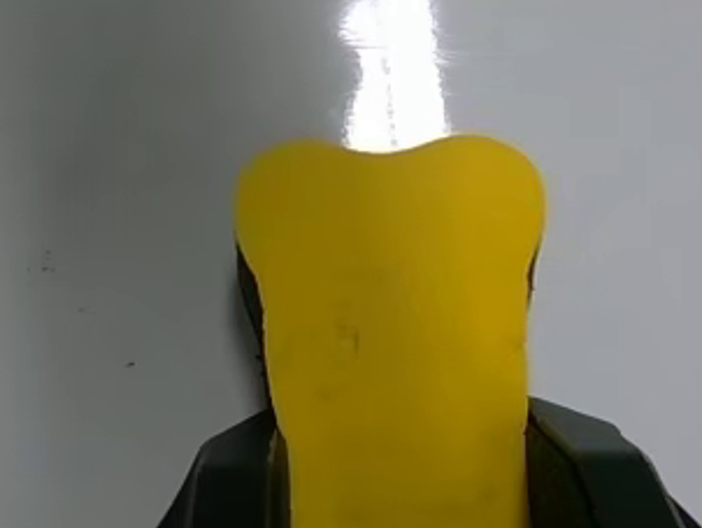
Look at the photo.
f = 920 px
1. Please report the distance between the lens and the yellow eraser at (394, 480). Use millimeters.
86
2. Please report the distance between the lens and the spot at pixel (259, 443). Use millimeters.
86
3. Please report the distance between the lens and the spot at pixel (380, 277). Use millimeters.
94
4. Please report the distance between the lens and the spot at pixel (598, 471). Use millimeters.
77
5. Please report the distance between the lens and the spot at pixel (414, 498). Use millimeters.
86
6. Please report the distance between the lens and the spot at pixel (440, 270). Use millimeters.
95
